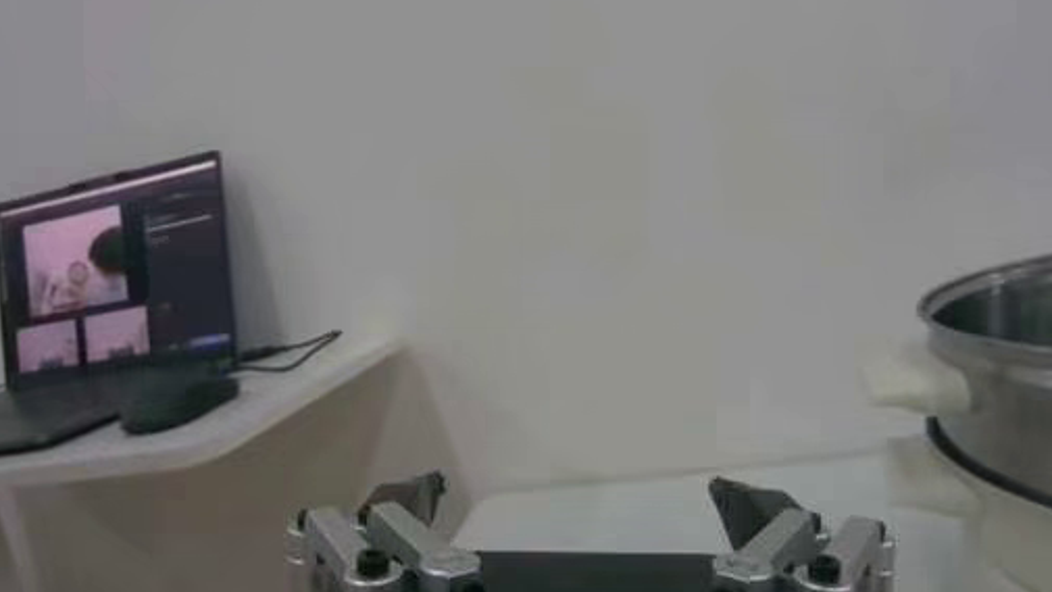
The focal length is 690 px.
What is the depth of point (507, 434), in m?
0.804
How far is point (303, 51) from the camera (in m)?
0.800
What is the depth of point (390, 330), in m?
0.821
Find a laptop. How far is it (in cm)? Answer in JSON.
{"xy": [113, 259], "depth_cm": 86.1}
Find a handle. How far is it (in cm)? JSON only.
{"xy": [913, 382], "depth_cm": 35.2}
